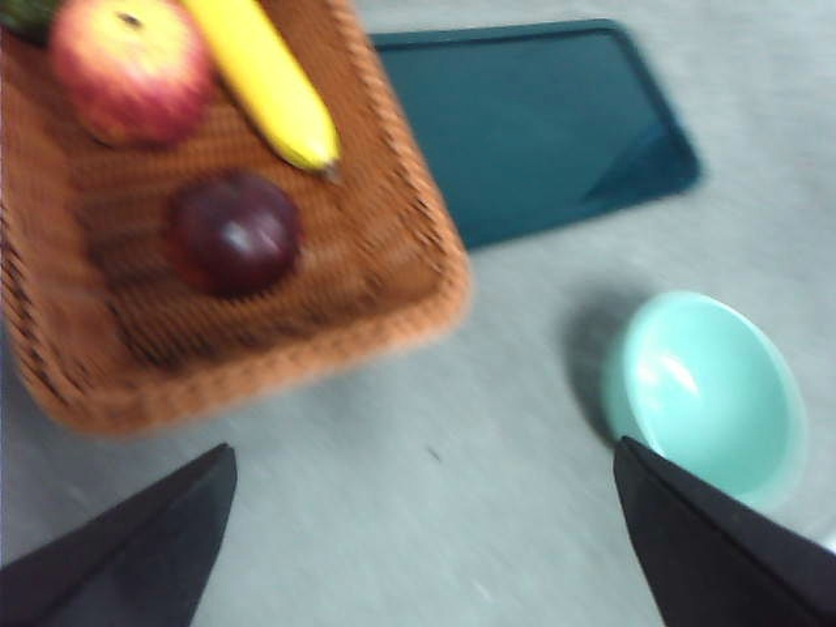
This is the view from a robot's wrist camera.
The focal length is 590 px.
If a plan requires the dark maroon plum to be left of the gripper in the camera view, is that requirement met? Yes
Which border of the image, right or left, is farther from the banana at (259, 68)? Right
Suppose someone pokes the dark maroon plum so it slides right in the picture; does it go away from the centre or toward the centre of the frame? Toward the centre
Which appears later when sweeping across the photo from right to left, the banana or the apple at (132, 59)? The apple
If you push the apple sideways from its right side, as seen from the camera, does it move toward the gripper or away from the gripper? Away from the gripper
